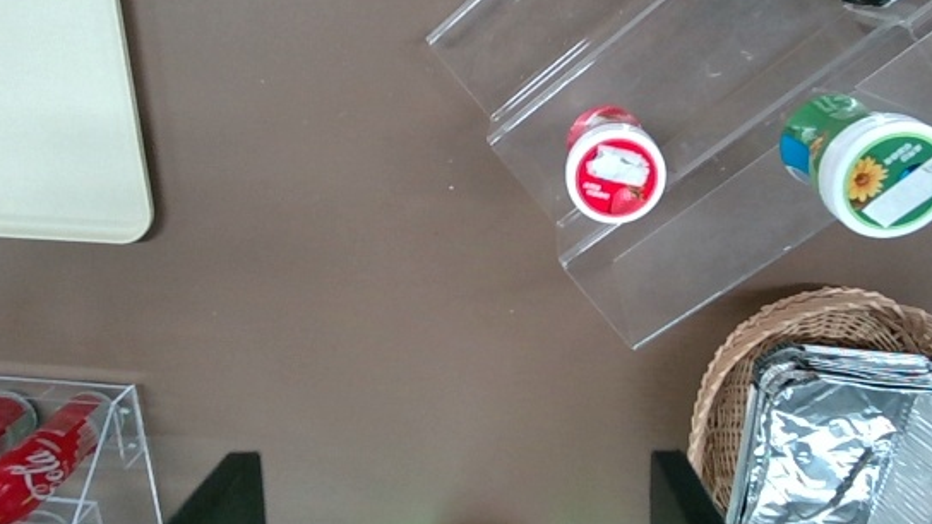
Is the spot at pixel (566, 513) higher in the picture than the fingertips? No.
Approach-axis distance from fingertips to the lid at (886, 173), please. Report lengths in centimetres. 14.7 centimeters.
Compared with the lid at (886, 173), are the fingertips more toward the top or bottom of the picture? Bottom.
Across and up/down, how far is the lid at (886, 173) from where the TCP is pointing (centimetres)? 18.1 centimeters to the right, then 6.0 centimeters up.
